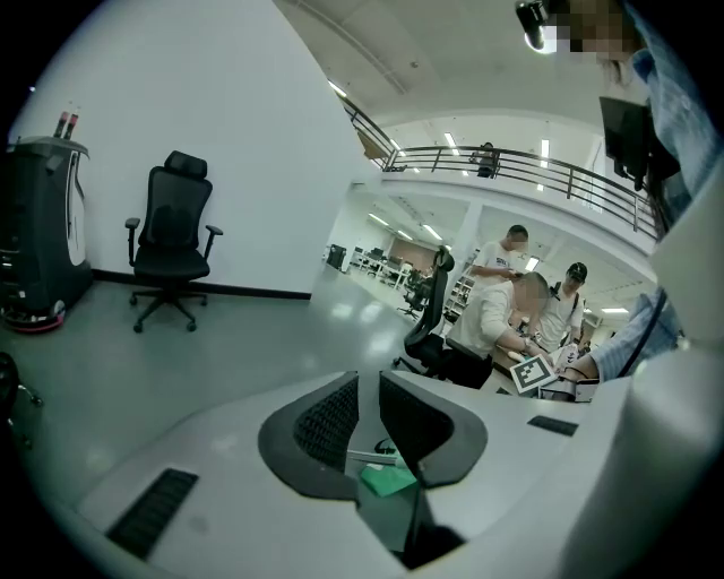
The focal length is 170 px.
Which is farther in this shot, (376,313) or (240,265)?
(376,313)

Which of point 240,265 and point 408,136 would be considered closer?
point 240,265

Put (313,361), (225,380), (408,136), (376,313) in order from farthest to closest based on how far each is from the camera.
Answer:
(408,136) > (376,313) > (313,361) > (225,380)

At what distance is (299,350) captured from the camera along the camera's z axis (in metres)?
1.29

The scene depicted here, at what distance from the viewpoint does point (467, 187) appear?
2.46 meters

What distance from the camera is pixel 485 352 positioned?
83.6 cm

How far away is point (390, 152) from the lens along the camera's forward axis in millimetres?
3534

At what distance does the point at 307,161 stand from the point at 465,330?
6.549 feet

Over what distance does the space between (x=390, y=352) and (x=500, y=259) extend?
59.70 inches

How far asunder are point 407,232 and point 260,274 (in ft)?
16.27

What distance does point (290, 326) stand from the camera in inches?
59.89

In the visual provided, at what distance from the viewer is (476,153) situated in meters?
2.49

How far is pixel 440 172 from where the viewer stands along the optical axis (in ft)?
9.08

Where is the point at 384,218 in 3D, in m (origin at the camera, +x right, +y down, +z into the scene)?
(0.629, -2.320, 5.357)

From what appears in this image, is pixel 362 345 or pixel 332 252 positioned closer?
pixel 362 345

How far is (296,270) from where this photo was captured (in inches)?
75.70

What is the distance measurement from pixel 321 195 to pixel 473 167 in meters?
3.05

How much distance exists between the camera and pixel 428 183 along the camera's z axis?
3006mm

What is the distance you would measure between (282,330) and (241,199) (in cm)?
122.5

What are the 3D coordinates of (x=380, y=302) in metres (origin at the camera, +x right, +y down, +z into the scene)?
(0.344, 0.290, 3.697)

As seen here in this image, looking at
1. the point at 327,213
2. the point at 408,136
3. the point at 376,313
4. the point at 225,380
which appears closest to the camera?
the point at 225,380

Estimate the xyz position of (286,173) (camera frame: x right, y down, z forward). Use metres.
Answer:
(-0.736, -1.094, 1.351)

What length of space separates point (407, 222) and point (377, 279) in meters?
2.16
